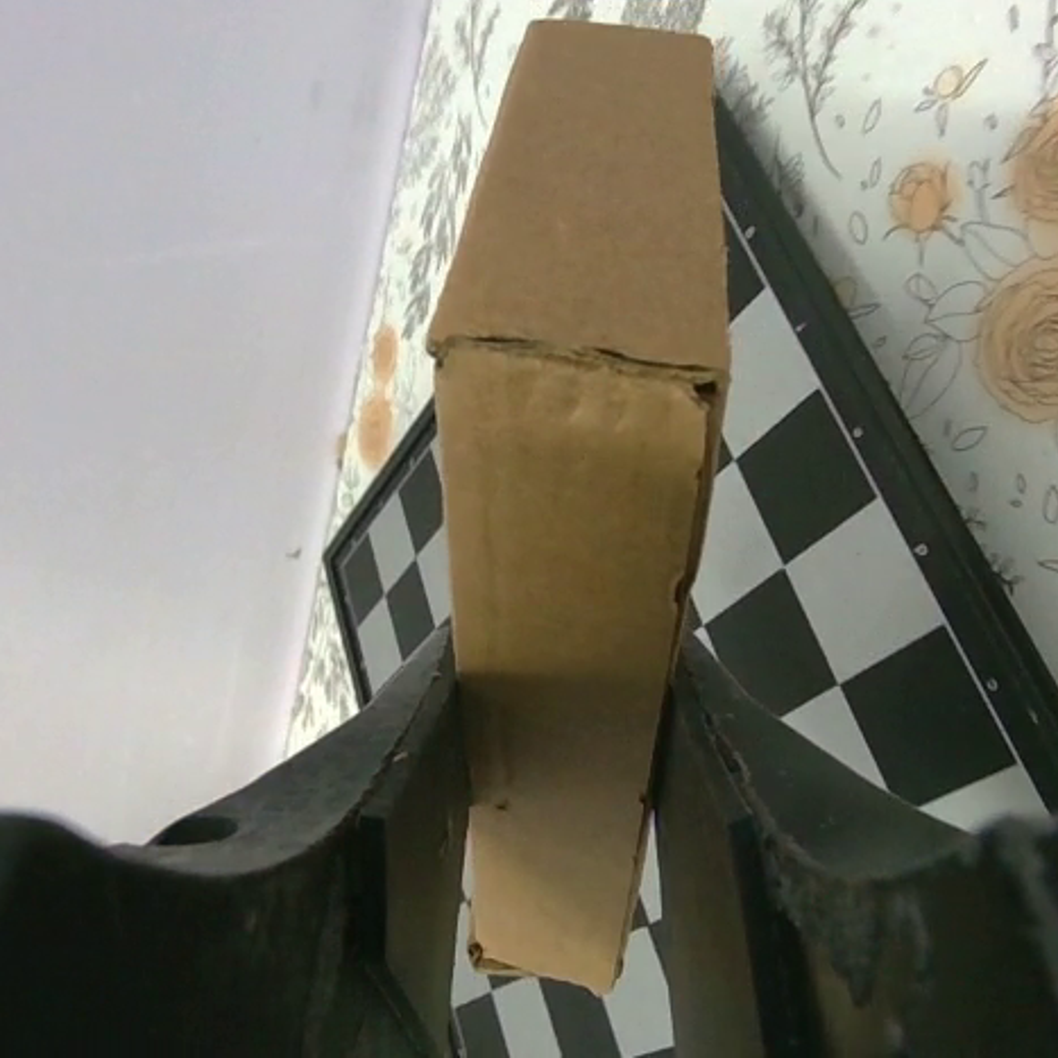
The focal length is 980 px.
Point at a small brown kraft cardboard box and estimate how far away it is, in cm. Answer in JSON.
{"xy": [581, 343], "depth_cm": 8.9}
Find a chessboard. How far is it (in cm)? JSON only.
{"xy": [855, 617], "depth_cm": 25.3}
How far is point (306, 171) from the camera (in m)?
0.498
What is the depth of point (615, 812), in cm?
13.3
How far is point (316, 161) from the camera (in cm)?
49.8
